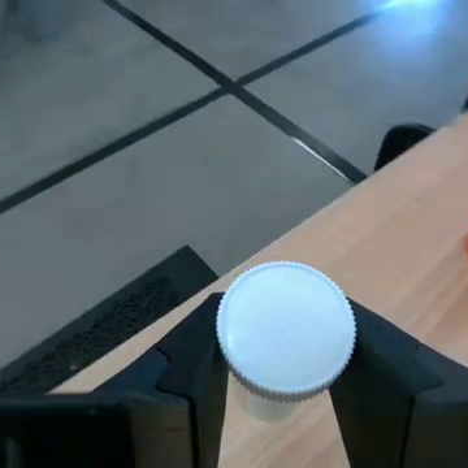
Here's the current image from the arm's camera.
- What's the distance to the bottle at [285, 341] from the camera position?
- 6.9 centimeters.
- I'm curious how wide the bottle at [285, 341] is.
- 2.3 centimeters.
